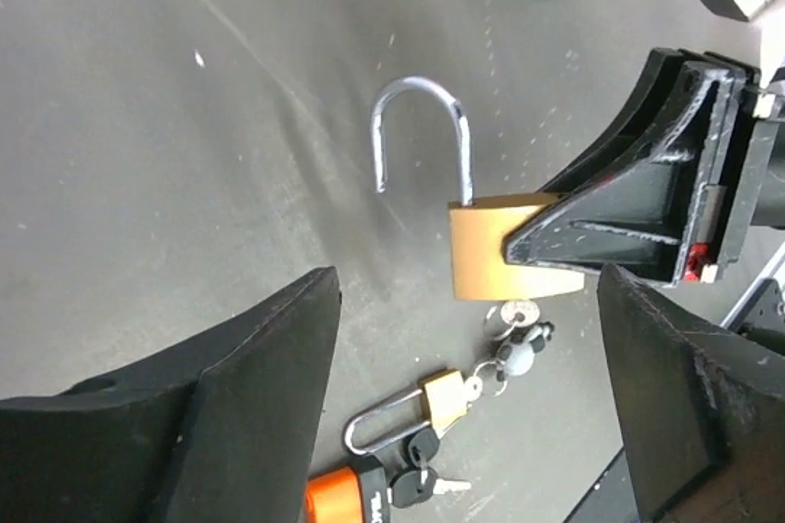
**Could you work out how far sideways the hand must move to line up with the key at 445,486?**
Left: 1.3 cm.

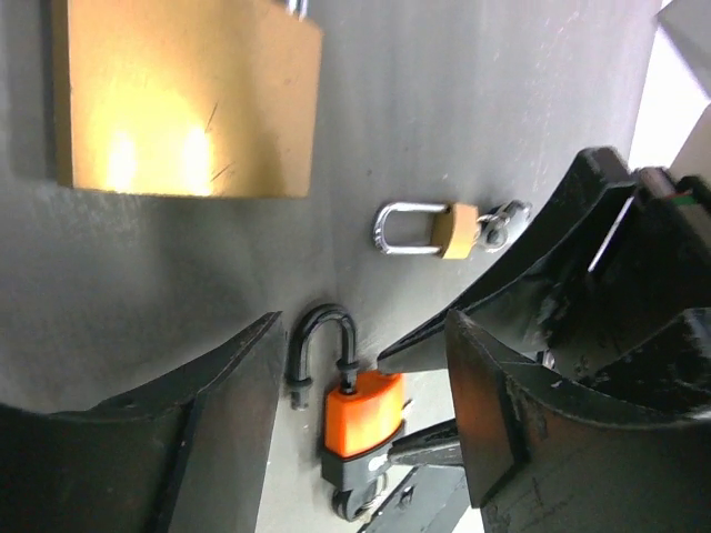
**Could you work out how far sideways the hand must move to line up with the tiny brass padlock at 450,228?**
Right: 4.5 cm.

